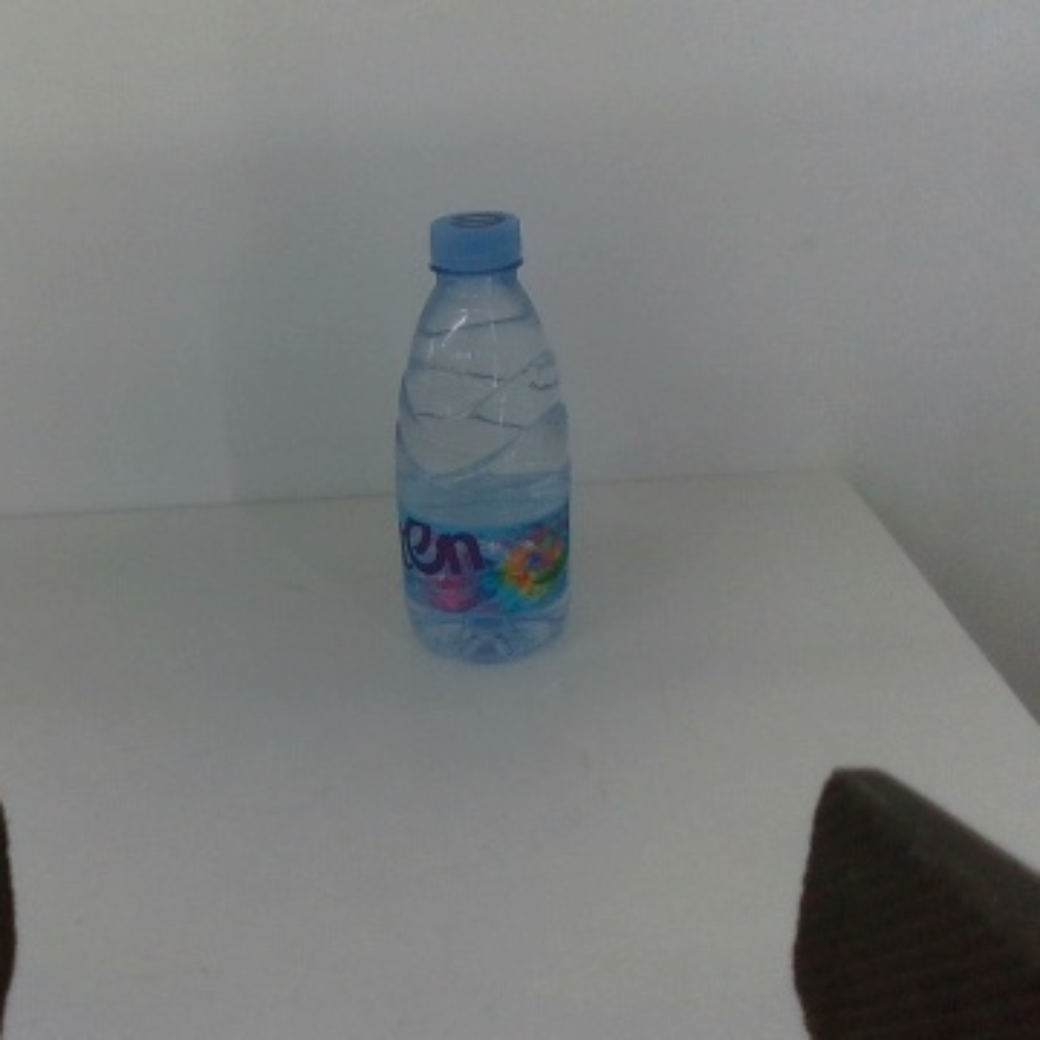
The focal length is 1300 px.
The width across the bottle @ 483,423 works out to 6.2cm.
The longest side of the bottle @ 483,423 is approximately 16.5cm.
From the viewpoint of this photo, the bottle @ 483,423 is 46.3cm away.
